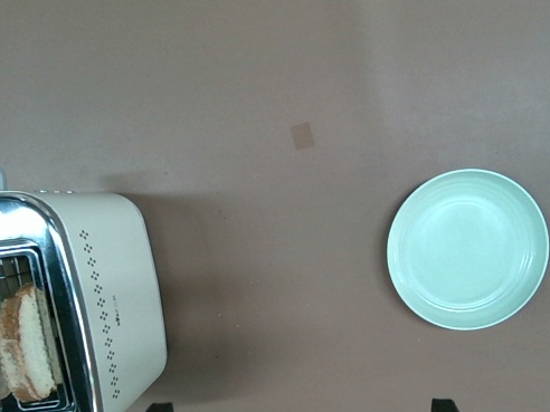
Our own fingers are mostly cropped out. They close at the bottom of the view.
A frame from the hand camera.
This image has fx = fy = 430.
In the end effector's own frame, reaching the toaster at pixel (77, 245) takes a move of 9in left, 2in up and 9in forward.
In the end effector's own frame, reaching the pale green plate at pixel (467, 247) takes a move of 7in right, 1in up and 15in forward.
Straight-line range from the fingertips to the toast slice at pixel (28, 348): 12in.
